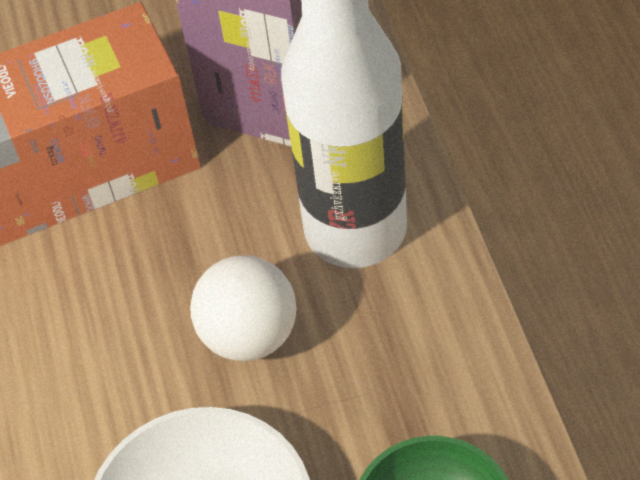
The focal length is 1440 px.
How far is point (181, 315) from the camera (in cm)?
80.6
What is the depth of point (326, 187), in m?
0.752
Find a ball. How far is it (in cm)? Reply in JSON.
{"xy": [243, 308], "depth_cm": 74.4}
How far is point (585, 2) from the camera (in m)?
2.092
